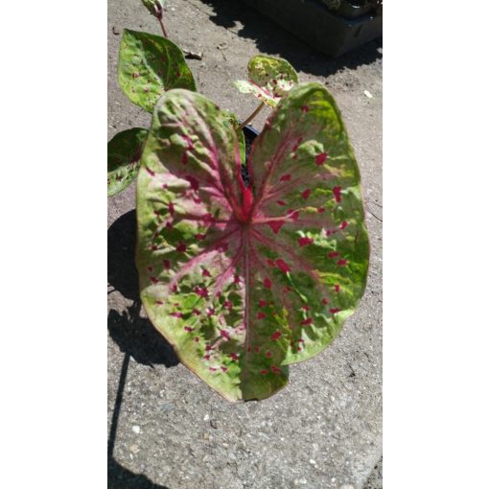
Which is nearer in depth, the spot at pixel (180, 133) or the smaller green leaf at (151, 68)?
spot at pixel (180, 133)
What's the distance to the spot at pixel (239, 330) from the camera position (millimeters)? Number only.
549
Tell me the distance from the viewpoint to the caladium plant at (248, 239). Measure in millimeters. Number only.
557
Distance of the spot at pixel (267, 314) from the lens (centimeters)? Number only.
55.3
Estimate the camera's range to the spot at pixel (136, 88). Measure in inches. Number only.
24.9
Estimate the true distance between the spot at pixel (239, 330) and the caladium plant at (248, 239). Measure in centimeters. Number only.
6.7
